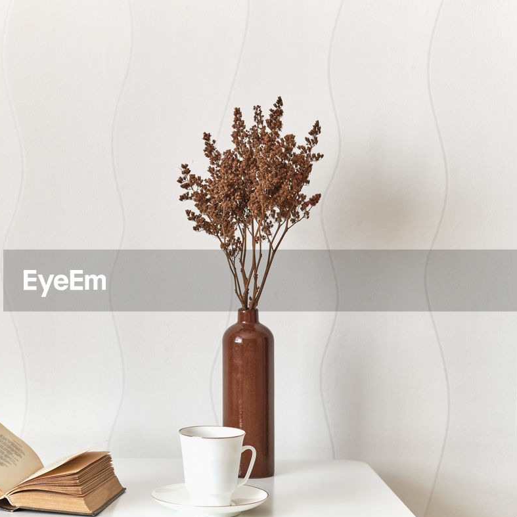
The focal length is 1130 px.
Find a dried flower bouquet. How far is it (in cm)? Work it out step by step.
Position in the image: (252, 195)
Edge pixels: (242, 308), (279, 98)
Size in pixels = √((279 − 242)² + (308 − 98)²) = 213 px
True size ≈ 30.8 cm
Depth = focal length × true size / size in pixels = 1130 × 30.8 / 213 = 163.4 cm
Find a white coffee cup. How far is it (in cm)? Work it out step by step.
Position in the image: (213, 463)
Edge pixels: (212, 505), (213, 426)
Size in pixels = √((213 − 212)² + (505 − 426)²) = 79 px
True size ≈ 10.2 cm
Depth = focal length × true size / size in pixels = 1130 × 10.2 / 79 = 145.9 cm
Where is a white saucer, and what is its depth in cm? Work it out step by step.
Position in the image: (209, 512)
Edge pixels: (153, 499), (263, 501)
Size in pixels = √((263 − 153)² + (501 − 499)²) = 110 px
True size ≈ 14.5 cm
Depth = focal length × true size / size in pixels = 1130 × 14.5 / 110 = 149.0 cm
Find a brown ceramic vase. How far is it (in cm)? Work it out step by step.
Position in the image: (249, 389)
Edge pixels: (243, 309), (258, 476)
Size in pixels = √((258 − 243)² + (476 − 309)²) = 168 px
True size ≈ 24.4 cm
Depth = focal length × true size / size in pixels = 1130 × 24.4 / 168 = 164.1 cm
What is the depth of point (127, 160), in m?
1.832
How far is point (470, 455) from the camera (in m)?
1.818
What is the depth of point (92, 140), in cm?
182.9
